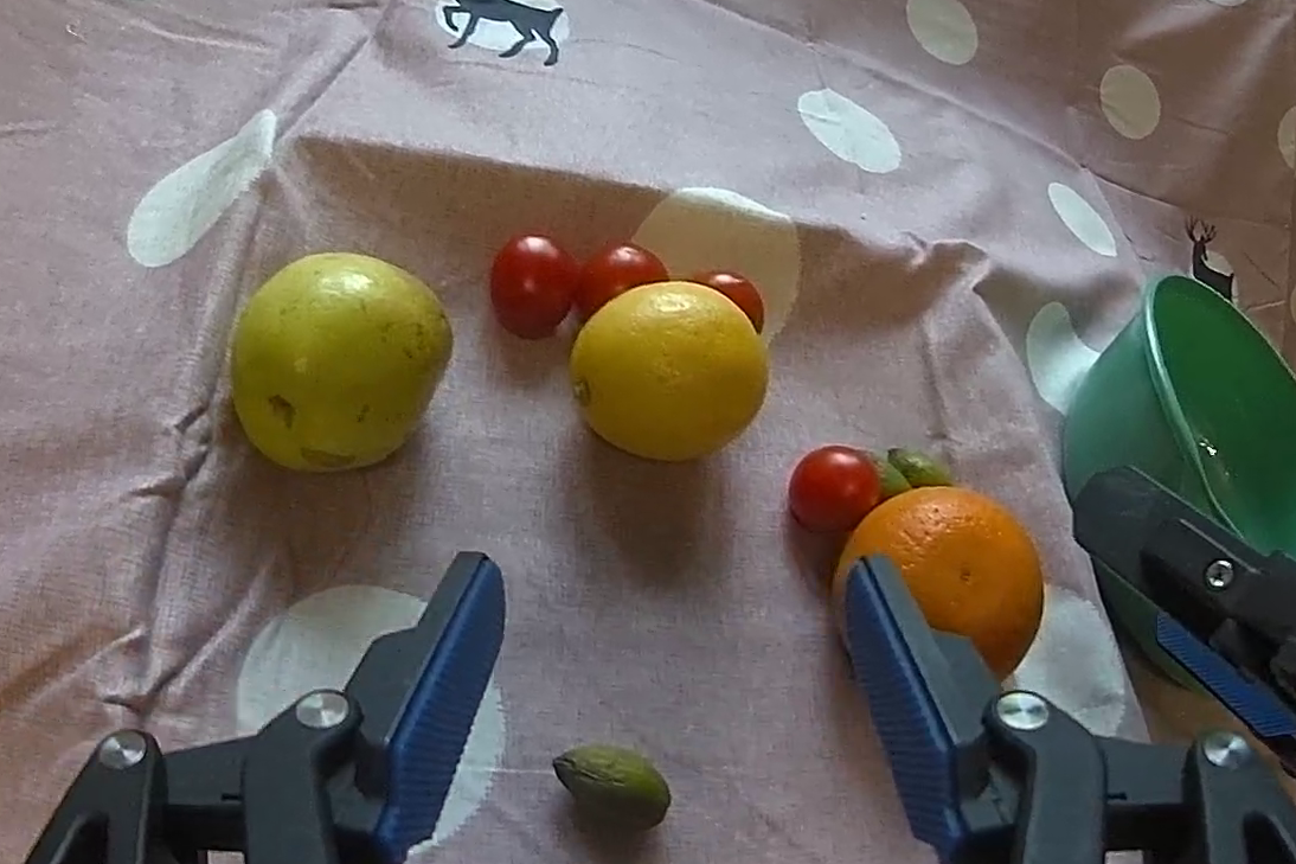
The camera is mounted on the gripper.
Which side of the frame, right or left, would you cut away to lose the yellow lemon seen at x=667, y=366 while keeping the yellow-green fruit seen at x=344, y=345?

Right

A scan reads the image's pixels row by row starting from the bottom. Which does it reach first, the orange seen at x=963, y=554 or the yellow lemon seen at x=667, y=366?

The orange

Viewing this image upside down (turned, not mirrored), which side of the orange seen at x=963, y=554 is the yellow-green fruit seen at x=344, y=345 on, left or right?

Right

